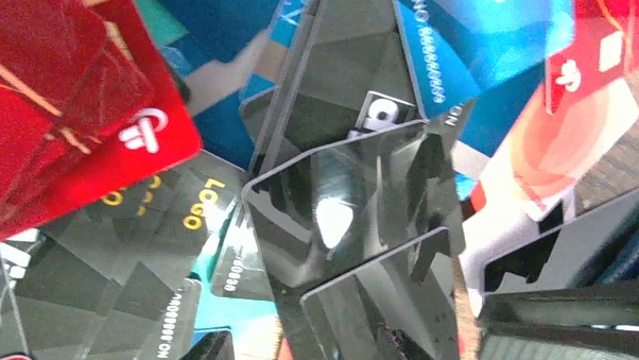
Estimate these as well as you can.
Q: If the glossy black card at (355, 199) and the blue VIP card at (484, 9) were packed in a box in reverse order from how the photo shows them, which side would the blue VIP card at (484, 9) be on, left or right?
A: left
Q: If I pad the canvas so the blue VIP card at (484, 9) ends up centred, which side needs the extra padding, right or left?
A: right
